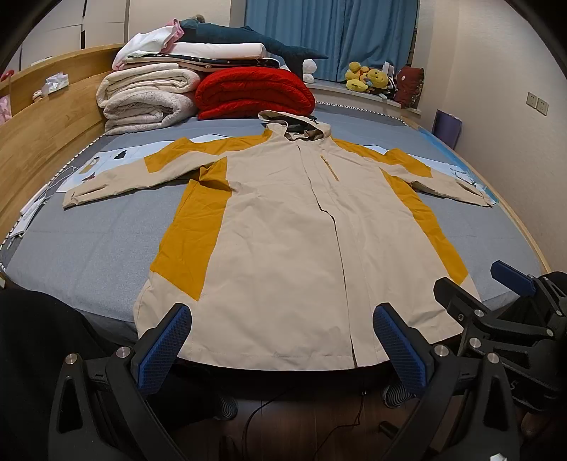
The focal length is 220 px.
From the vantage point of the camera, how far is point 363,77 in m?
1.189

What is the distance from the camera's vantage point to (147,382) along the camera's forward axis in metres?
0.057

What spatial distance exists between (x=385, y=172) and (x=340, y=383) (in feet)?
2.120

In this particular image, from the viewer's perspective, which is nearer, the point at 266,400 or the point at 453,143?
the point at 266,400

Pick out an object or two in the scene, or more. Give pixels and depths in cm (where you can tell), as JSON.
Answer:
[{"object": "coat", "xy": [301, 241], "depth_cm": 35.4}, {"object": "bed", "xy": [82, 255]}]

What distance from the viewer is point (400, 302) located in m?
0.294

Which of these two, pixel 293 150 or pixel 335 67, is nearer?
pixel 293 150

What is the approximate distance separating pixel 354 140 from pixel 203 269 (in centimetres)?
77.3

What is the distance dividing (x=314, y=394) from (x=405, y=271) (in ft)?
1.401

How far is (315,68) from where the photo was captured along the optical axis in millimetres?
1178

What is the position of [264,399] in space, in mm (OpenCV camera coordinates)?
(-48, 434, 481)

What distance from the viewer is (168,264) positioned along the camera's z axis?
0.302m

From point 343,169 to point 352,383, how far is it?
624 mm

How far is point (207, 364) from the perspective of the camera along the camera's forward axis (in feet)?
0.748

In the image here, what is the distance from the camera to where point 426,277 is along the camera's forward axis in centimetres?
32.8

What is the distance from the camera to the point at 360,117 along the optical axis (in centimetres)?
112.1

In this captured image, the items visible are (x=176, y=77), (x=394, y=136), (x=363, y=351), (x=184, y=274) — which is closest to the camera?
(x=363, y=351)

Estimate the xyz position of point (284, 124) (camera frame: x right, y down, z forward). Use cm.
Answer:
(0.9, -42.4, 71.4)
